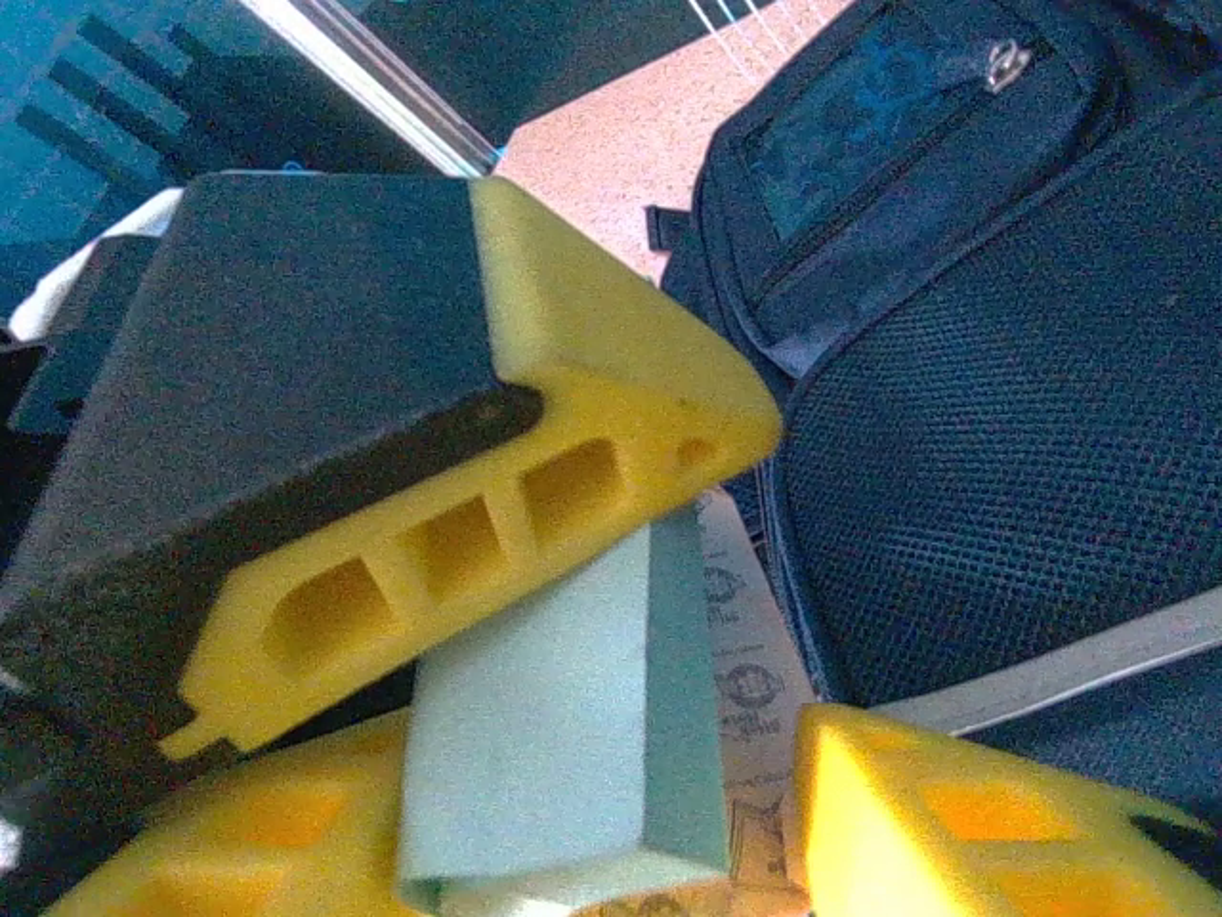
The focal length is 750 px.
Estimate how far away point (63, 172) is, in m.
0.557
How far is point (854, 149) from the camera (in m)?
0.251
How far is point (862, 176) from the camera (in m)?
0.241
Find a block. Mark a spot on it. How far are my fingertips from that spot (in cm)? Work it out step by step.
Where the fingertips would meet: pixel (624, 743), depth ~ 9.3 cm
Block: pixel (562, 778), depth ~ 6.2 cm
Forward = object depth - fingertip depth = 6.2 - 9.3 = -3.1 cm
Right of the fingertips ~ -0.6 cm
Down from the fingertips ~ -0.9 cm
Straight-line distance = sqrt(forward**2 + right**2 + down**2) = sqrt((-3.1)**2 + (-0.6)**2 + (-0.9)**2) = 3.3 cm
